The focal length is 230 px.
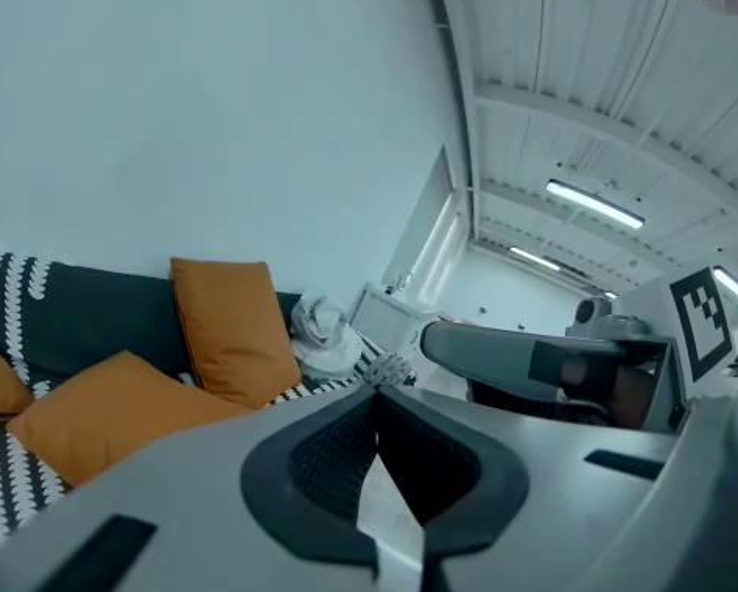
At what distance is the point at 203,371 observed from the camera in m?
0.60

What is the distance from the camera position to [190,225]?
0.62 m

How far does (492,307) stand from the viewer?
500.7 centimetres

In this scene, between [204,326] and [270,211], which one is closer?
[204,326]

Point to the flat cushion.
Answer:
(115, 413)

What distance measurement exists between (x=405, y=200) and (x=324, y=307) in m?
1.20

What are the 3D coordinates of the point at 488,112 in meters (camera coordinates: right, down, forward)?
(1.164, -1.760, 1.710)

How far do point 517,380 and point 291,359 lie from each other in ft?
2.86

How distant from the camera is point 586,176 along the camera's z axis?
1.73 meters

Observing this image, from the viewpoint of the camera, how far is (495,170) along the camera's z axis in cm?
262.7

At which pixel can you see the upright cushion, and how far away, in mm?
(231, 326), 680 mm

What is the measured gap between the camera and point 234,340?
2.215 ft

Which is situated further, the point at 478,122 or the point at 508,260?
the point at 508,260

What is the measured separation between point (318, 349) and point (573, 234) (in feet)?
13.78

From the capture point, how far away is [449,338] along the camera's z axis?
0.12 meters

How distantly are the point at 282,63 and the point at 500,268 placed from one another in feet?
18.04

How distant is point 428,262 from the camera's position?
11.610 feet

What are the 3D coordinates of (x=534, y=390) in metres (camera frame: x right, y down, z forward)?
(0.077, 0.046, 0.094)
